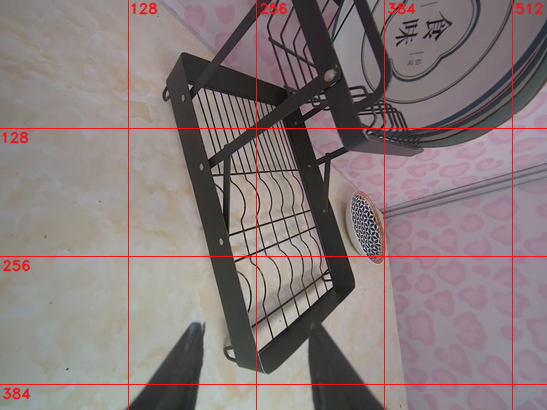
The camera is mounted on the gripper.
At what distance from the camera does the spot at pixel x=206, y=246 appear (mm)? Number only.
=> 332
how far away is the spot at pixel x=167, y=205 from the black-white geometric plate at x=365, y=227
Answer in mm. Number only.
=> 591
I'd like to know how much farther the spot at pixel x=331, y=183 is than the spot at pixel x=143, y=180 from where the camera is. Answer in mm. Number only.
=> 386
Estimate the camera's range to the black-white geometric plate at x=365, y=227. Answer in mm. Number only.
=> 714
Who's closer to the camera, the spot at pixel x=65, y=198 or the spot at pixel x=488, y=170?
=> spot at pixel x=65, y=198
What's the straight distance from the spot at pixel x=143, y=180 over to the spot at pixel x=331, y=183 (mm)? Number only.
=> 511
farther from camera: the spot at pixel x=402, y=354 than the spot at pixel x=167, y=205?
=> Yes.
